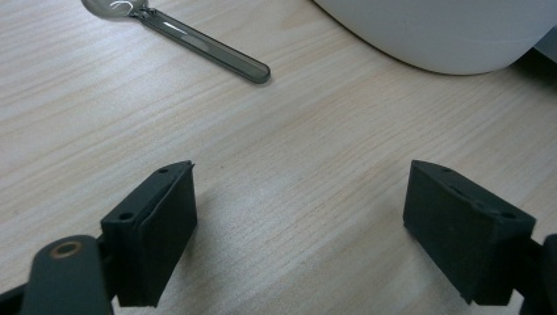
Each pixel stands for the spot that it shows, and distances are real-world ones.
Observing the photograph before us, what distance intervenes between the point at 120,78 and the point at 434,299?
164 millimetres

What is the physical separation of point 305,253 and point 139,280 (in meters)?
0.057

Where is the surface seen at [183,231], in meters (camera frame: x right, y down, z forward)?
(-0.028, 0.021, 0.082)

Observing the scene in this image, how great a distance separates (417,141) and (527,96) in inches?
2.63

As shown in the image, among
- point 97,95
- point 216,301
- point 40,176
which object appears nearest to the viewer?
point 216,301

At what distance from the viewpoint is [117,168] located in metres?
0.117

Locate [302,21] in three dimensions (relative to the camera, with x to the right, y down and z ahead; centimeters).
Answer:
(1.4, -7.8, 16.4)

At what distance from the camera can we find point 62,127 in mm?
126

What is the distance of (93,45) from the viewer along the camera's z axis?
5.95 inches

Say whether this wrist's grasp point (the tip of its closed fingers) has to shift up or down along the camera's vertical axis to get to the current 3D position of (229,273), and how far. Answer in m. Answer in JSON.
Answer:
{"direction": "down", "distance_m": 0.033}

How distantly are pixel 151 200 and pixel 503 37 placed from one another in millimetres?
147

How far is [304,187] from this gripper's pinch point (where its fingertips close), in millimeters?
4

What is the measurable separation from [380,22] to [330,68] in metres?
0.031

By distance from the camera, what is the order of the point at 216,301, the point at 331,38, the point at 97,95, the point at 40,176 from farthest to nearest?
the point at 331,38
the point at 97,95
the point at 40,176
the point at 216,301

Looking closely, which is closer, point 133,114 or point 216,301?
point 216,301

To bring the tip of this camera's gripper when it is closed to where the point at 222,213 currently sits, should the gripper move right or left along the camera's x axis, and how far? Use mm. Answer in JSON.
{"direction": "left", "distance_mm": 31}

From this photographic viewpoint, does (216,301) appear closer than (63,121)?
Yes

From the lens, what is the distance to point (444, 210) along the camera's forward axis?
71 mm

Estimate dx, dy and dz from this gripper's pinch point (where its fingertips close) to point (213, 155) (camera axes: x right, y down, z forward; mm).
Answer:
(-37, -8, 7)

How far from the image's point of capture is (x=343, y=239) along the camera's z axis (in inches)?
4.11

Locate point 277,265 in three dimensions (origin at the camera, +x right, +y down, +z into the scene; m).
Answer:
(0.000, 0.038, 0.100)

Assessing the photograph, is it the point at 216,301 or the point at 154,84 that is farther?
the point at 154,84

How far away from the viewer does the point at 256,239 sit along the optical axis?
10.4 centimetres

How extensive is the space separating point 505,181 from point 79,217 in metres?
0.169

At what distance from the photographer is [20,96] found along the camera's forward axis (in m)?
0.133

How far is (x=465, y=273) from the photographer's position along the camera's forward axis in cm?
6.5

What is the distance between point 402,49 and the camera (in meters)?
0.139
